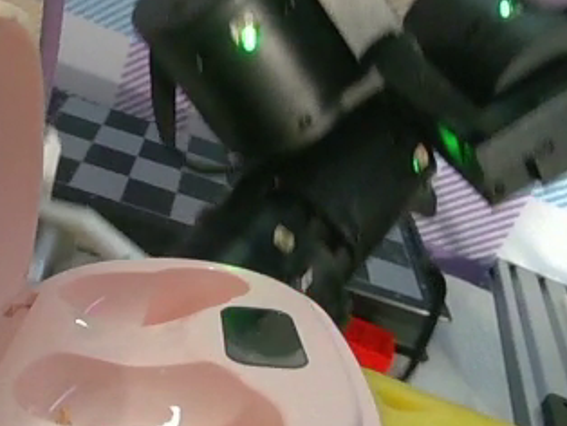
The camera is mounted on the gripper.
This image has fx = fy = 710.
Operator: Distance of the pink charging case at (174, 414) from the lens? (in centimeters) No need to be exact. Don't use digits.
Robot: Seven centimetres.
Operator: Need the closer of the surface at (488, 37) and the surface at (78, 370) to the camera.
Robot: The surface at (78, 370).
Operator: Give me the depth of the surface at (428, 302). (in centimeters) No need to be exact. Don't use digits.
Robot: Fifty-six centimetres.
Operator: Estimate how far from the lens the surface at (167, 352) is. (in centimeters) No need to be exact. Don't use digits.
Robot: Seven centimetres.
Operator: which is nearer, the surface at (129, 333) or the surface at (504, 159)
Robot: The surface at (129, 333).
